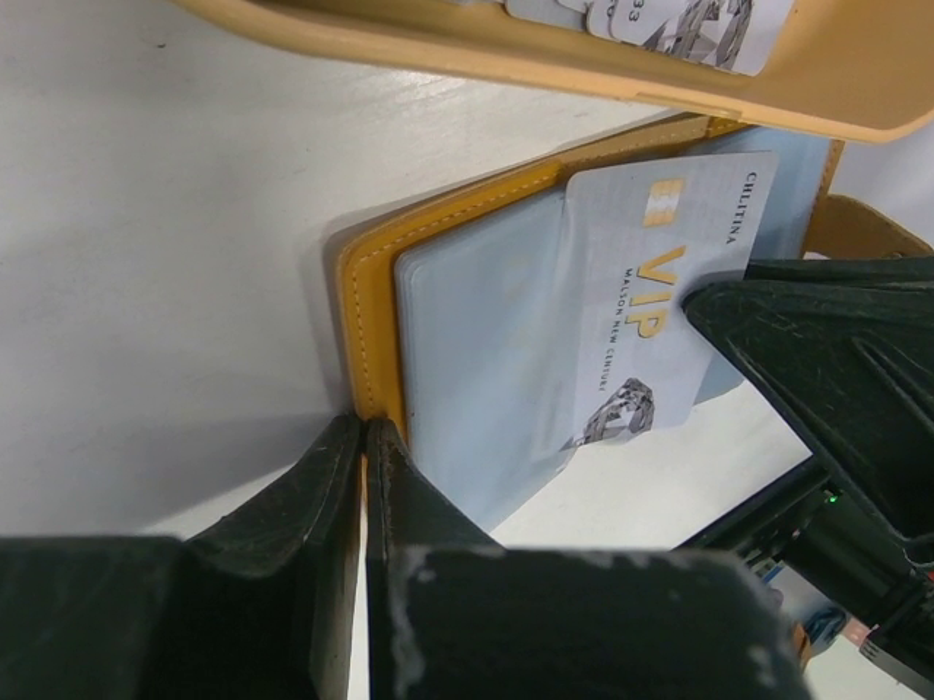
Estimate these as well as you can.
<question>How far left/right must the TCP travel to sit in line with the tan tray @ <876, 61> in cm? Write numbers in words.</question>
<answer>eleven centimetres right</answer>
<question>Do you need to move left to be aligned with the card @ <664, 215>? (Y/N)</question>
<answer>N</answer>
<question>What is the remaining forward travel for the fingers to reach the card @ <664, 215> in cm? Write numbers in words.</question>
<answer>four centimetres</answer>
